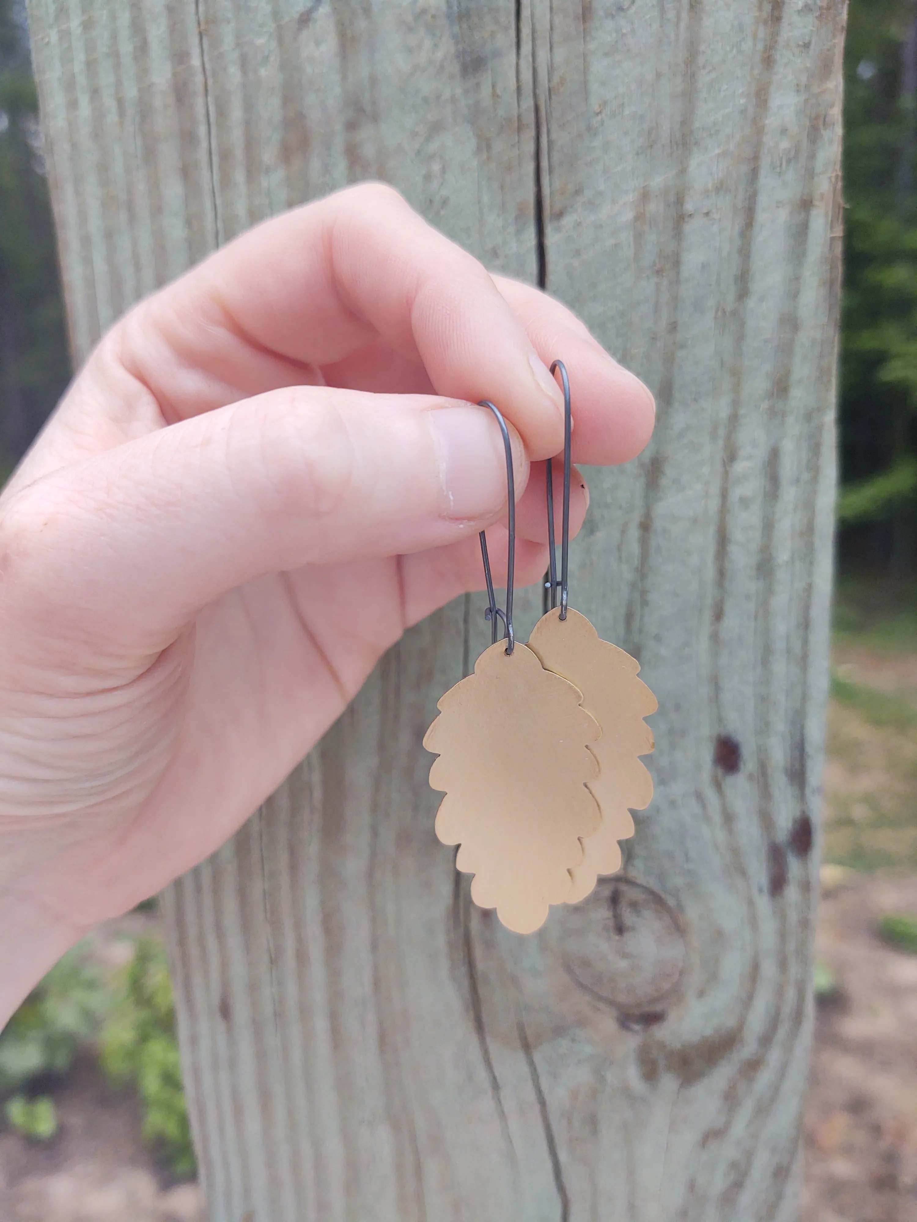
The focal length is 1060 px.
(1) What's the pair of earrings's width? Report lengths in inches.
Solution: 1.2 in
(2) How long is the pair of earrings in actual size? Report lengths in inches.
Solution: 3.2 in
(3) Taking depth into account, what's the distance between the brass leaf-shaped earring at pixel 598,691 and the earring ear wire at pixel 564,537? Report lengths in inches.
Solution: 0.9 in
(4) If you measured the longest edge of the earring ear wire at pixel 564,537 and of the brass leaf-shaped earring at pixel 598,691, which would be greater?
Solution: the brass leaf-shaped earring
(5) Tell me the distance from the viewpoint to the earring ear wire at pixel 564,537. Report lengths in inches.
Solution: 5.6 in
